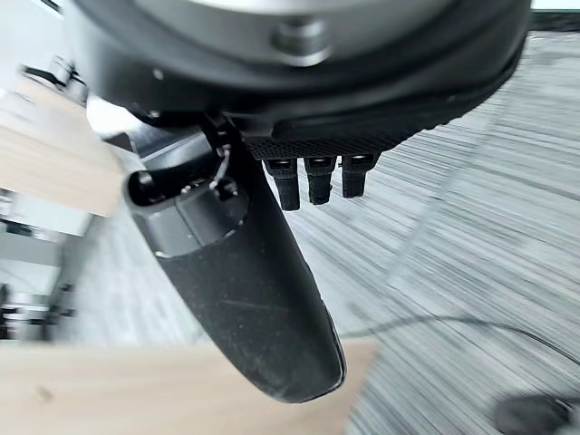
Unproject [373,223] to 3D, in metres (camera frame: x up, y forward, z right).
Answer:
(0.008, 0.690, 0.212)

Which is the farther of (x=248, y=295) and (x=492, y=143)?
(x=492, y=143)

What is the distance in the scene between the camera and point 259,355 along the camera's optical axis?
2.89 inches

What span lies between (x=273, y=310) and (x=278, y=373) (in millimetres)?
24

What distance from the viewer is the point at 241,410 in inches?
11.51

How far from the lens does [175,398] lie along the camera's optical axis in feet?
0.782

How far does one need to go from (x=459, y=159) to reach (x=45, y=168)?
221.6cm

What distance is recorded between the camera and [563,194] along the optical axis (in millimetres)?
482

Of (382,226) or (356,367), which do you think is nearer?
(356,367)

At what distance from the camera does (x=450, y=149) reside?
2.047 ft

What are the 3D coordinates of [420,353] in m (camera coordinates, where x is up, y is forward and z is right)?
(-0.252, 0.546, 0.261)

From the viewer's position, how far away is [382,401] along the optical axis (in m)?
0.565

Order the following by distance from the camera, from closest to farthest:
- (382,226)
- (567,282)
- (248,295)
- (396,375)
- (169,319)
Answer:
(248,295) < (567,282) < (396,375) < (382,226) < (169,319)

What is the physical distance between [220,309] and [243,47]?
52 mm

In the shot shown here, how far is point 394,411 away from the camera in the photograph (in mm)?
547

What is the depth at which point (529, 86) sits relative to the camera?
55.9 cm

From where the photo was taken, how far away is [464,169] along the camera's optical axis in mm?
594

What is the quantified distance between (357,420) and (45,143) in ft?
7.073

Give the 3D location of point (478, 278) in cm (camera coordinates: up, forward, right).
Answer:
(-9.9, 52.3, 35.9)

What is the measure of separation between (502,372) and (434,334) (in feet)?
0.370

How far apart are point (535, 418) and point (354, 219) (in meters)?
0.488

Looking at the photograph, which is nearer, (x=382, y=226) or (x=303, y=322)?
(x=303, y=322)

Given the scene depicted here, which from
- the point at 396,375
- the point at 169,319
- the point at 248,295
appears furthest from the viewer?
the point at 169,319
